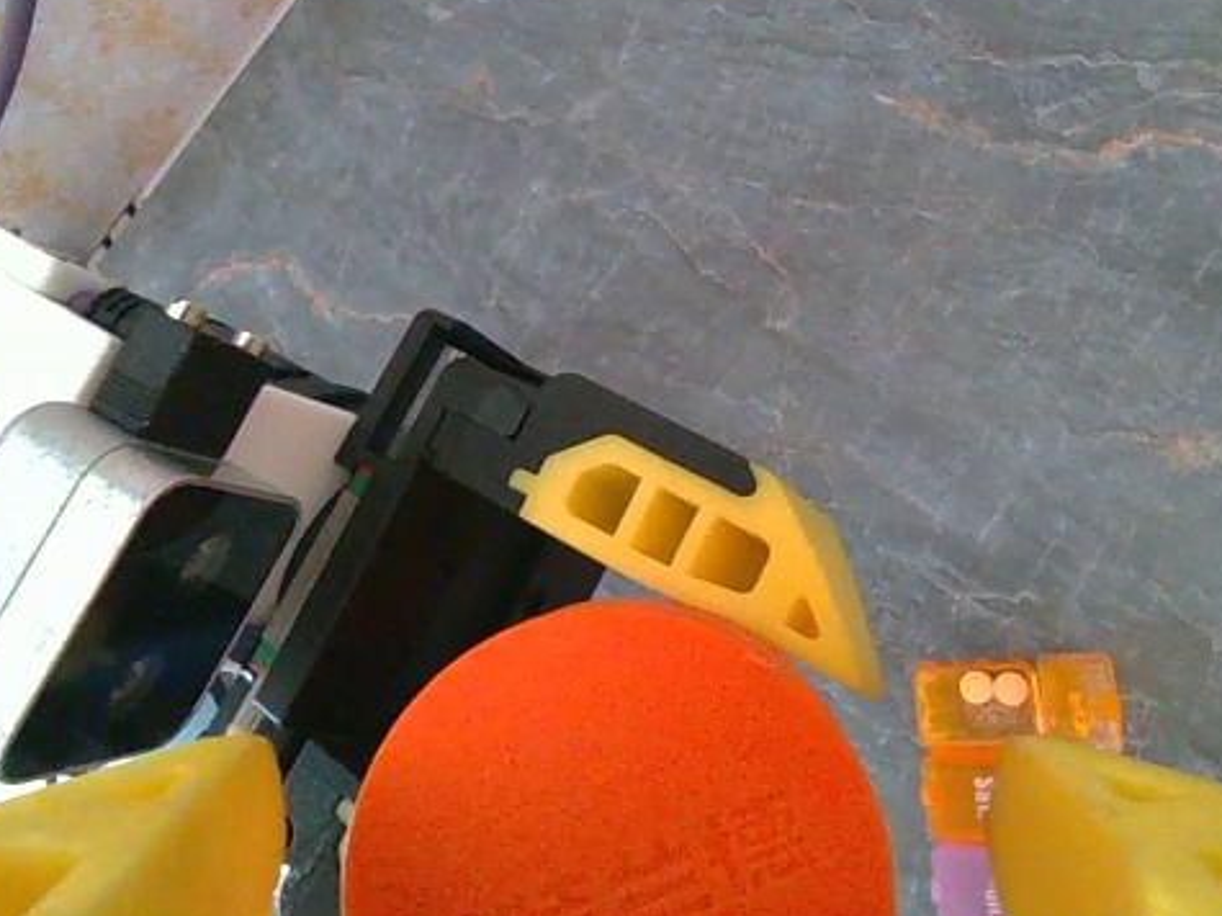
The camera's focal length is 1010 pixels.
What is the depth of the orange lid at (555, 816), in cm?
8.8
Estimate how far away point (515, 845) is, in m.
0.09
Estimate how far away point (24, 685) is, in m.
0.12
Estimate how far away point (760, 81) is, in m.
0.45
